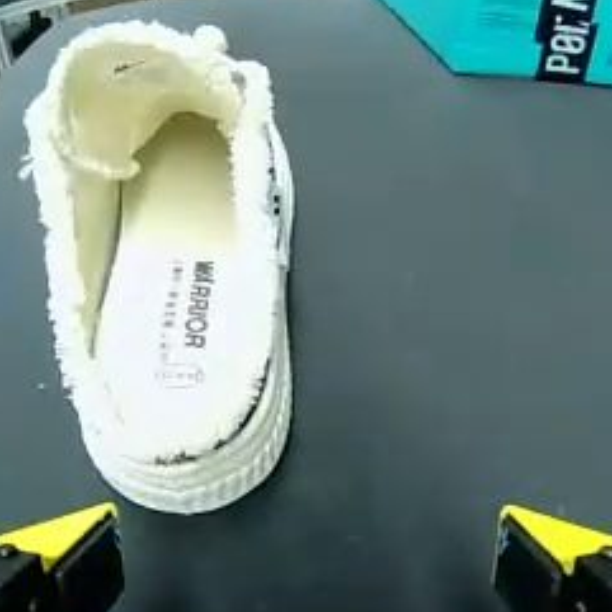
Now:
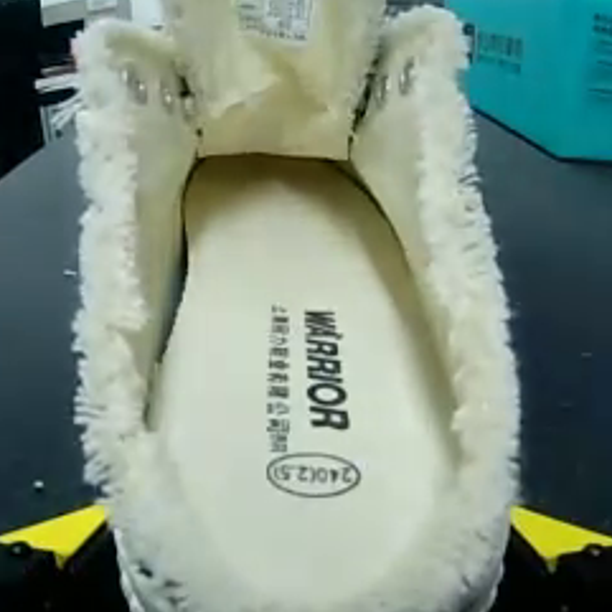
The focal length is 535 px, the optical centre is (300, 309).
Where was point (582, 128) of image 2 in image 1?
[477, 46]
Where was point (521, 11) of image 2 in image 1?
out of view
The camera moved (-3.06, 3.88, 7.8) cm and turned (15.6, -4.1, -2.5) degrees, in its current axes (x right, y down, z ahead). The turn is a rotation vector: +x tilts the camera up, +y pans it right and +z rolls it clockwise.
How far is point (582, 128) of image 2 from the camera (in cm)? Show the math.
In image 1: (477, 46)
Lens distortion: too large to triangulate
Depth ≈ 36.9 cm
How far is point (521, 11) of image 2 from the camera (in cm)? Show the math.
In image 1: out of view, so can't triangulate
Depth ≈ 39.9 cm
